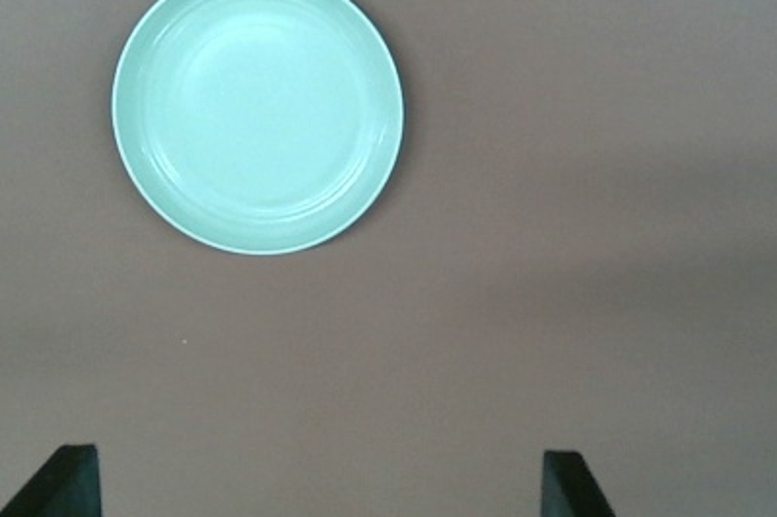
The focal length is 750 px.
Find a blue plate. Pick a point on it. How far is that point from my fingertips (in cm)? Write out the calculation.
Where the fingertips would meet: pixel (328, 467), depth ≈ 16.4 cm
Blue plate: pixel (259, 94), depth ≈ 52.9 cm
Forward = object depth - fingertip depth = 52.9 - 16.4 = 36.5 cm
Right of the fingertips ≈ -7.3 cm
Down from the fingertips ≈ -12.9 cm
Straight-line distance = sqrt(forward^2 + right^2 + down^2) = sqrt(36.5^2 + (-7.3)^2 + (-12.9)^2) = 39.4 cm
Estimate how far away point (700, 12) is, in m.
0.52
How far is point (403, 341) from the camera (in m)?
0.58
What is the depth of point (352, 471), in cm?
60.3
